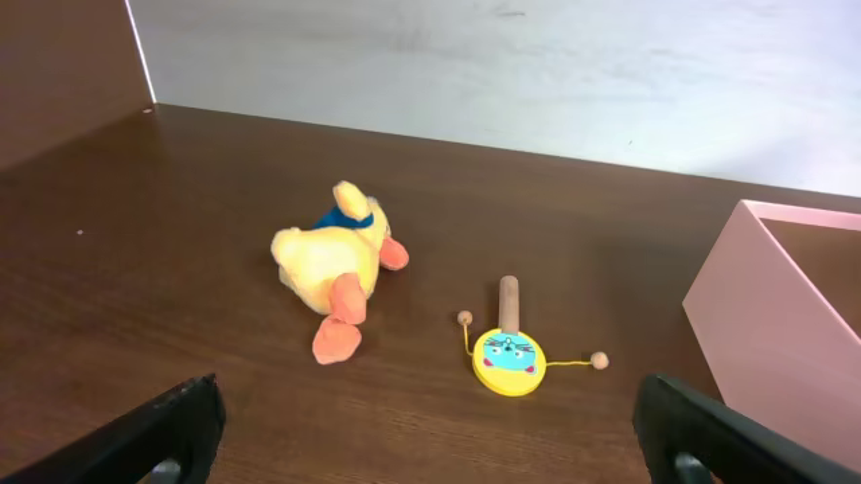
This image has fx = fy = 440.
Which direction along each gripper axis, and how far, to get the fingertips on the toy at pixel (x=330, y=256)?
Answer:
left 71 mm, down 70 mm, forward 199 mm
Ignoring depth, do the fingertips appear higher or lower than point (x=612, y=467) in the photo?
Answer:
higher
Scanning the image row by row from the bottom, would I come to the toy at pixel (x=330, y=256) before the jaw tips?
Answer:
no
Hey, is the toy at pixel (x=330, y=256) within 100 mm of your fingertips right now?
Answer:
no
